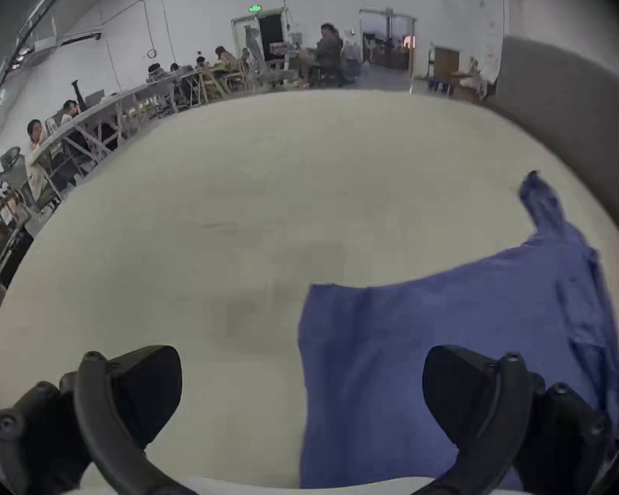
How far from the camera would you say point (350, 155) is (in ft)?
1.21

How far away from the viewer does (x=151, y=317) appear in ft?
0.60

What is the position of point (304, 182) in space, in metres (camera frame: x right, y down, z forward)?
(-0.007, -0.097, 0.316)

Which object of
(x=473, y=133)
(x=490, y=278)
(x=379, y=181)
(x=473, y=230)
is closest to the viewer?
(x=490, y=278)

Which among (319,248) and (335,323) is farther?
(319,248)

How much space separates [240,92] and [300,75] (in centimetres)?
136.7

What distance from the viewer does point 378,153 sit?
1.219ft

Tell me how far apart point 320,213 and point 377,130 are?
1.089 ft

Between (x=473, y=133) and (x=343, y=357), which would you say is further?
(x=473, y=133)

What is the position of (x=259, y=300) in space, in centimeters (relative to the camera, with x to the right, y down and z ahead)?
(-4.6, 4.9, 19.5)

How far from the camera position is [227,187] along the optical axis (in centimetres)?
32.6

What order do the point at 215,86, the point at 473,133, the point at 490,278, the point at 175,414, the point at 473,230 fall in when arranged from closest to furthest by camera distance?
the point at 175,414
the point at 490,278
the point at 473,230
the point at 473,133
the point at 215,86

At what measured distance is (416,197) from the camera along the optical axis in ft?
0.92

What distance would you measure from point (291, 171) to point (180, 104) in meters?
4.99

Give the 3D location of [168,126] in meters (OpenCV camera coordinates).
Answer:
(-0.632, -0.547, 0.744)

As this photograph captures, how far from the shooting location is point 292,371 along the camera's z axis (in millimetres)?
152

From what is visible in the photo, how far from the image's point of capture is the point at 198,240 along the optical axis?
0.829ft

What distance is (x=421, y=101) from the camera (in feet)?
2.36

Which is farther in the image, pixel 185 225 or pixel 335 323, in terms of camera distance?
pixel 185 225

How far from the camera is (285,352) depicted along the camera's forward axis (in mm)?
162

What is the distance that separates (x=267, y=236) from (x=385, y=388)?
0.19m

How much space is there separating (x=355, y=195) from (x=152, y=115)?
5.77m

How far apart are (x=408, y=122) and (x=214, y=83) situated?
4492 millimetres
